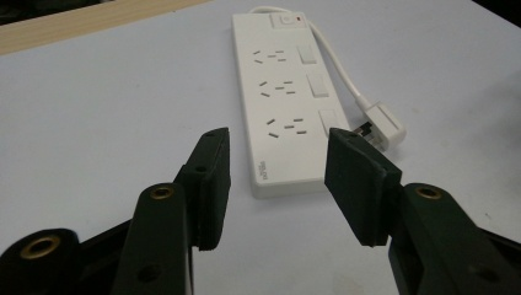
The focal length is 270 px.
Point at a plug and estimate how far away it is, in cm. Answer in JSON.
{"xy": [385, 123], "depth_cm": 21.4}
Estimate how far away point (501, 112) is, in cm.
27.1
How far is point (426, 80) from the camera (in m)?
0.29
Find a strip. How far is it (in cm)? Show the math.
Location: (283, 92)
Opposite edges: (243, 106), (337, 94)
Apparent span = √((337 − 243)² + (106 − 94)²) = 95 px
True span ≈ 8.5 cm
Distance from the camera = focal length × true span / apparent span = 270 × 8.5 / 95 = 24.2 cm
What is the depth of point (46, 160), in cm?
22.3
